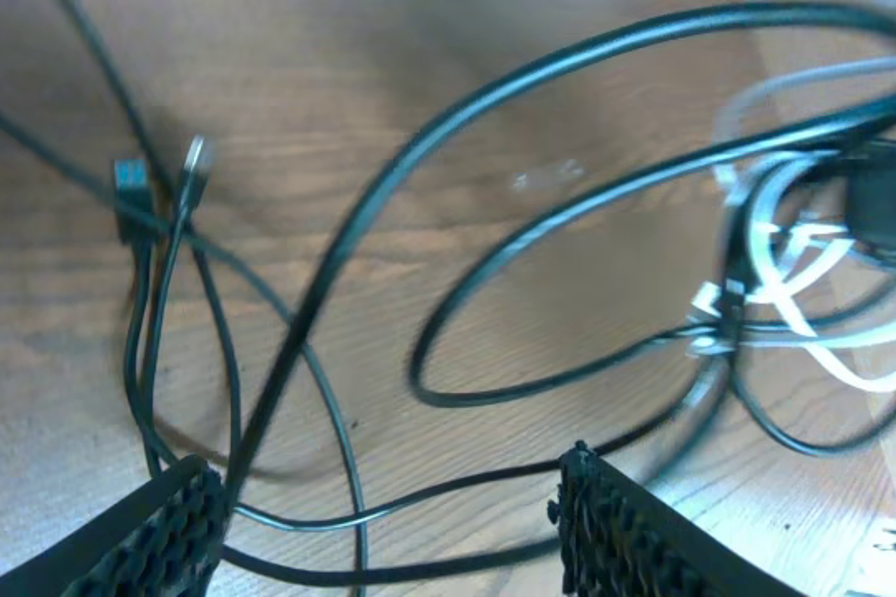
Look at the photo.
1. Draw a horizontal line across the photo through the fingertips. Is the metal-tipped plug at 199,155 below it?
no
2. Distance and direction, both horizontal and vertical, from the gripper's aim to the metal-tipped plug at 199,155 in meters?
left 0.098, up 0.019
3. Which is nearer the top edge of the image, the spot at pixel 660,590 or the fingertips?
the fingertips
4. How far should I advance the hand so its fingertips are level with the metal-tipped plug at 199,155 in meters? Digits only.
0.199
